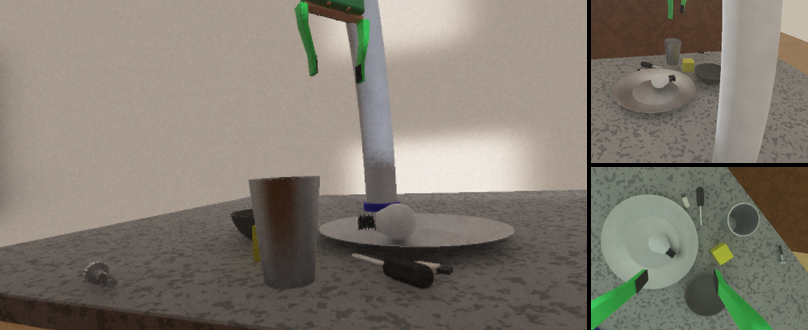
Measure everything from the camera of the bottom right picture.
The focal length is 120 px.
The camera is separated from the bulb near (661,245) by 315 mm.
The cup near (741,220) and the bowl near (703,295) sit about 261 mm from each other.
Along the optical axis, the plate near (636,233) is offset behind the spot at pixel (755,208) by 83 mm.
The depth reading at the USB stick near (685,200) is 351 mm.
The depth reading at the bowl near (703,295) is 391 mm.
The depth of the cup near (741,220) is 344 mm.
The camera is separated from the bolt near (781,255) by 386 mm.
